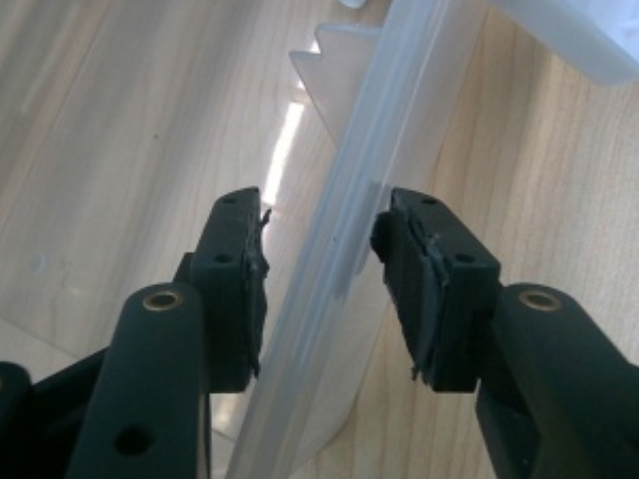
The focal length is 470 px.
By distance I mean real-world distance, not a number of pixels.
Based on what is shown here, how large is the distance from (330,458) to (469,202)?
96 mm

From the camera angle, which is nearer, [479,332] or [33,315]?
[479,332]

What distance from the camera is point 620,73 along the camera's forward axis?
0.101 m

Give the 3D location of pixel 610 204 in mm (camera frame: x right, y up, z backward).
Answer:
(91, 11, -149)

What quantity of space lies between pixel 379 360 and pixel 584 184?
87mm

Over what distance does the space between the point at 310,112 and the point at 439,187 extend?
5.8cm

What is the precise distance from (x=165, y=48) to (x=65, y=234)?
0.096m

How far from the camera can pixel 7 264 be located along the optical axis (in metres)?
0.202

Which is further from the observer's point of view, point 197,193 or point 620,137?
point 197,193

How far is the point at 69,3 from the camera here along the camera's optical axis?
23.3 centimetres

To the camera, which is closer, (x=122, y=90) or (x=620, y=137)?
(x=620, y=137)

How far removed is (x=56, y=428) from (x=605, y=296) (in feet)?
0.484

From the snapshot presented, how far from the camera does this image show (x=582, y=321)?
0.066 meters

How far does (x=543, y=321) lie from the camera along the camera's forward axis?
0.213 ft

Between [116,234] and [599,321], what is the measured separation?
17.8cm

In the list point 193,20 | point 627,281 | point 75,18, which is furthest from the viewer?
point 75,18

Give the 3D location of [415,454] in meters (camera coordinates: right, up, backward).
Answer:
(0.029, -0.066, -0.145)

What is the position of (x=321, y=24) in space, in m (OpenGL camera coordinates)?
(0.001, 0.088, -0.188)

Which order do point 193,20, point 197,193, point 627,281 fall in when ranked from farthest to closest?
point 193,20
point 197,193
point 627,281

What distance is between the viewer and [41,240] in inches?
7.88

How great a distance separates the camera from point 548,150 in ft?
0.518

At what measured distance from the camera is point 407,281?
3.46 inches

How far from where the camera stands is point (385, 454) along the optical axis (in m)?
0.147
